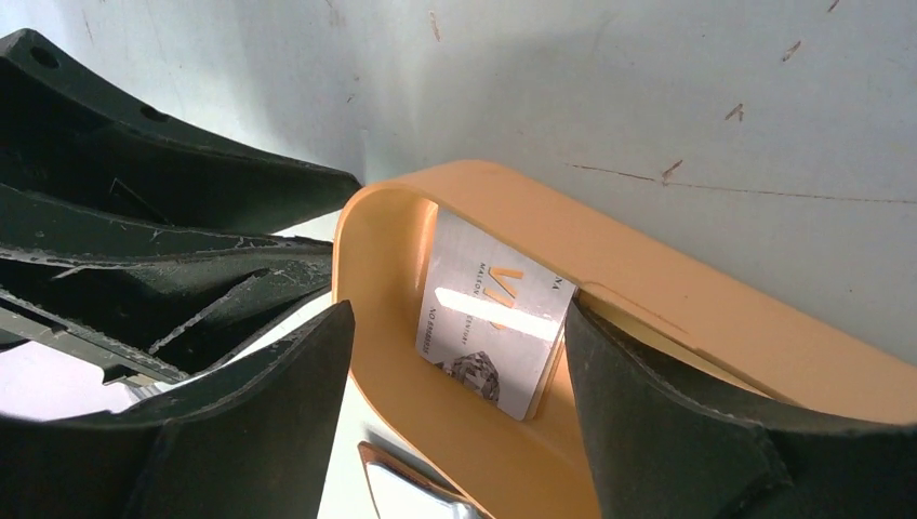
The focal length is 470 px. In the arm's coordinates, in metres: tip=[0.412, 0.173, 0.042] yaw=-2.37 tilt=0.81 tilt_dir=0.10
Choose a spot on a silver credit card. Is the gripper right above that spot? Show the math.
Silver credit card: pixel (494, 297)
Going straight down, the gripper lands at: (490, 291)
Gap right in the picture ~ 0.002 m
Gap up in the picture ~ -0.002 m
Picture right, in the arm's axes = (cos(yaw), sin(yaw)) = (cos(-2.37), sin(-2.37)) = (-0.717, -0.697)
Picture up, in the arm's axes = (-sin(yaw), cos(yaw)) = (0.697, -0.717)
Move = gap right * picture right + gap up * picture up = 0.002 * (-0.717, -0.697) + (-0.002) * (0.697, -0.717) = (-0.003, 0.000) m
Goal = tip + move = (0.412, 0.173) + (-0.003, 0.000) = (0.409, 0.173) m
Distance to move = sqrt((-0.003)**2 + 0.000**2) = 0.003 m
Lined up (within 0.02 m)? 0.003 < 0.02, so yes
